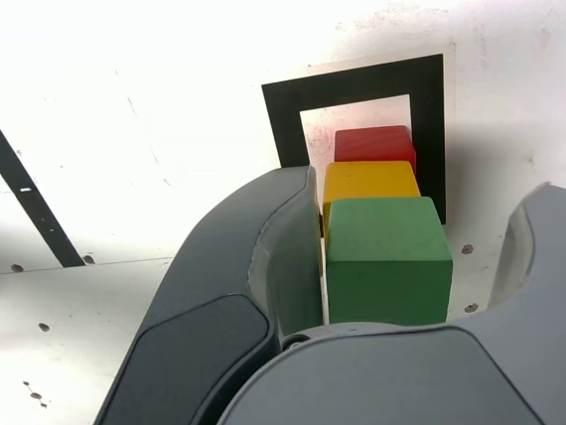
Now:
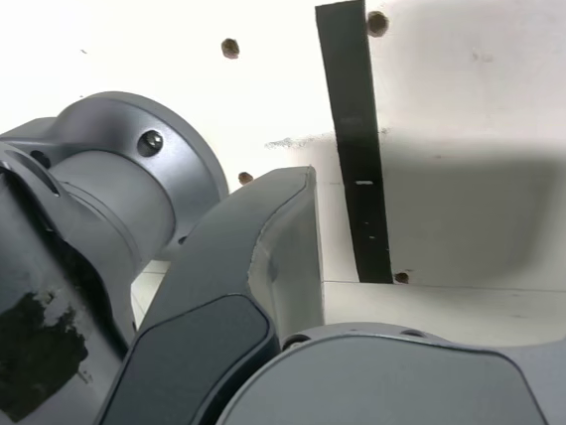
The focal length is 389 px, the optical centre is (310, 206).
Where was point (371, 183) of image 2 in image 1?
[30, 189]
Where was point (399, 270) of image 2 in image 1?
[83, 254]
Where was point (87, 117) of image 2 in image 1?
out of view
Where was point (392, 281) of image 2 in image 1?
[84, 263]
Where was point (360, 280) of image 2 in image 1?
[63, 265]
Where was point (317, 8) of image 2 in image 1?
out of view
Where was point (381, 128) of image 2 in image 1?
[15, 150]
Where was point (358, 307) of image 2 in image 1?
[74, 288]
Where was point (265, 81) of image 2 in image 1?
out of view
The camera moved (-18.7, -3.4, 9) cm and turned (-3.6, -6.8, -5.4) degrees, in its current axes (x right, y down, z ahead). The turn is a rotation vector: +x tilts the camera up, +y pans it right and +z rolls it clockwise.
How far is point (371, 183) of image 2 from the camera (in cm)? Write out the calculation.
In image 1: (30, 189)
Lens distortion: small
With the camera's turn undone = (30, 189) rotated by (3.6, 6.8, 5.4) degrees = (97, 144)
Shift in x = 97 - 371 = -274 px
Pixels from centre = 97 - 310 = -213 px
Depth = (focal length * move right - pixels from centre * move ahead) / shift = (389 * (-18.7) - (-213) * 9) / (-274) = (-7274.3 - (-1917)) / (-274) = -5357.3 / (-274) = 19.6 cm
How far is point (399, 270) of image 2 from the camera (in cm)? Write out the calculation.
In image 1: (83, 254)
Lens distortion: small
With the camera's turn undone = (83, 254) rotated by (3.6, 6.8, 5.4) degrees = (140, 209)
Shift in x = 140 - 399 = -259 px
Pixels from centre = 140 - 310 = -170 px
Depth = (focal length * move right - pixels from centre * move ahead) / shift = (389 * (-18.7) - (-170) * 9) / (-259) = (-7274.3 - (-1530)) / (-259) = -5744.3 / (-259) = 22.2 cm
